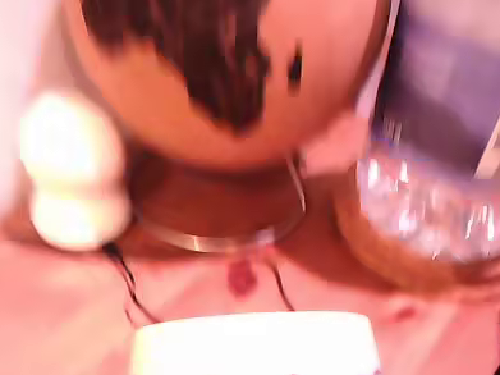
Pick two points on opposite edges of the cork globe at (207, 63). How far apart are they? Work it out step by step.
Actual span ≈ 19.6 cm
Endpoints: (79, 63), (371, 63)
Span in pixels = 371 - 79 = 292 px
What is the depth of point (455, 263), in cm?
45.8
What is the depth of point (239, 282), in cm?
46.4
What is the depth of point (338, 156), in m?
0.61
